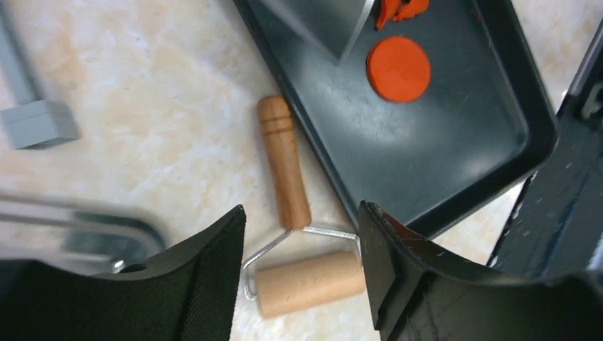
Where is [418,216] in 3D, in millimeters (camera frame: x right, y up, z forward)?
(115, -47, 316)

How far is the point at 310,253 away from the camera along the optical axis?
0.978 feet

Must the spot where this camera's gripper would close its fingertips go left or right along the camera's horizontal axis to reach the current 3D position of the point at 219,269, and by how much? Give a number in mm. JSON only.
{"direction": "left", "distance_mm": 27}

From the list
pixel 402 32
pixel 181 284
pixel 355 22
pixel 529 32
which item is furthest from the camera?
pixel 529 32

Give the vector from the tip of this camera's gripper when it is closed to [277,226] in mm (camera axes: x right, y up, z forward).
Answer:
(-27, -34, 142)

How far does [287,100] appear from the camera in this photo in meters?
0.262

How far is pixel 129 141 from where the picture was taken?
264 mm

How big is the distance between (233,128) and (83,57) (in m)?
0.135

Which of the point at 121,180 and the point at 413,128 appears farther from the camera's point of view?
the point at 413,128

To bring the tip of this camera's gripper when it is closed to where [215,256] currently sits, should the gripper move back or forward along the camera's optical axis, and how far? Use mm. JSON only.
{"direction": "back", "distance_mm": 58}

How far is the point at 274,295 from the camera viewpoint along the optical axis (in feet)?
0.844

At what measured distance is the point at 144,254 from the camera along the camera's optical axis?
10.63 inches

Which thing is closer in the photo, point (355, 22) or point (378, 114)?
point (355, 22)

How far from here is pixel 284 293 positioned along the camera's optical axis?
0.258 m

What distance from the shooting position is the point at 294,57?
28.4 centimetres

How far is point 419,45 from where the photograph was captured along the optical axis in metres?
0.305

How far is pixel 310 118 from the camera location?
290 millimetres

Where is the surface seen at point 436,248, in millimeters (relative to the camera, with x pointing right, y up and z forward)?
(39, -23, 92)

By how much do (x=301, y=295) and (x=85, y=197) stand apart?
20.3cm

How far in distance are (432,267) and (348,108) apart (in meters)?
0.238

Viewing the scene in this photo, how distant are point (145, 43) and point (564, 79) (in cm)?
43.4

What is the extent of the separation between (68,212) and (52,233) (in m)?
0.023

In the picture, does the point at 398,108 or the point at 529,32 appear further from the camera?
the point at 529,32

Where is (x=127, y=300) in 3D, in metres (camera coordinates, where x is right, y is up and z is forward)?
(-0.028, -0.020, 0.047)

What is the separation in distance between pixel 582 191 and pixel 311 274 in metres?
0.327

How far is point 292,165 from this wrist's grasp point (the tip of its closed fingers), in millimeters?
115

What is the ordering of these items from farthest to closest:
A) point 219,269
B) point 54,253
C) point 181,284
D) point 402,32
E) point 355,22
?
point 402,32 → point 54,253 → point 355,22 → point 219,269 → point 181,284
